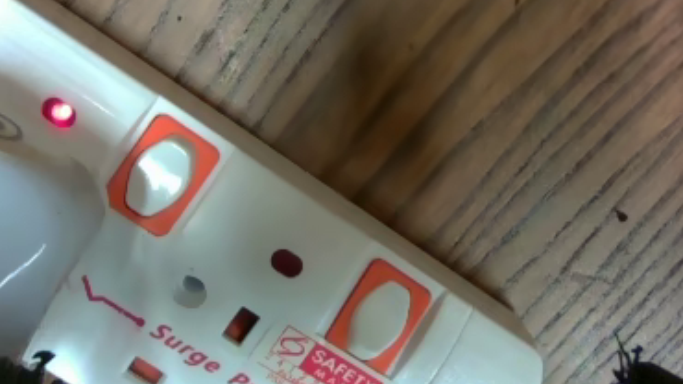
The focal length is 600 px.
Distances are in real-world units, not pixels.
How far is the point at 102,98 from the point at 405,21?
0.067 m

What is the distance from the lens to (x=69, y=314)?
0.130 meters

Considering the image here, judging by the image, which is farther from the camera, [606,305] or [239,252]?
[606,305]

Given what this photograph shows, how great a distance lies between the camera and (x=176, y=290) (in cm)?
12.6

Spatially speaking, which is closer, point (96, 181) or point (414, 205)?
point (96, 181)

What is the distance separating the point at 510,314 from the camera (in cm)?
14.8

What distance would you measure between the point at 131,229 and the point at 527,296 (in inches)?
3.78

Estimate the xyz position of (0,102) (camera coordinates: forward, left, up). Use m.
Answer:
(0.107, 0.062, 0.016)

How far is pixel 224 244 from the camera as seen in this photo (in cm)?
12.4

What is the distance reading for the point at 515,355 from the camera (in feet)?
0.440

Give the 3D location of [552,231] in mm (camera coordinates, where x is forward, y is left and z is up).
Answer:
(147, -51, -10)

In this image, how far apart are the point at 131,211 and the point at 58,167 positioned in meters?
0.023

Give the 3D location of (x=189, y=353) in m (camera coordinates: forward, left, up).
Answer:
(0.129, 0.033, -0.035)

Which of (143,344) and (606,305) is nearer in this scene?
(143,344)

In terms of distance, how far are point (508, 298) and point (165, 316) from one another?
0.273ft

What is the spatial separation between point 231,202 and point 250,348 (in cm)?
3.2

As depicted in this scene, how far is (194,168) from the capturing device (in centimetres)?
12.2

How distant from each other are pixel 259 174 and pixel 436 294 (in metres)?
0.046

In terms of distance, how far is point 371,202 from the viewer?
14.6 cm

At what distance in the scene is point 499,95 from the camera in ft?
0.455

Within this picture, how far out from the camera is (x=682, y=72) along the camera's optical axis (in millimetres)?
137
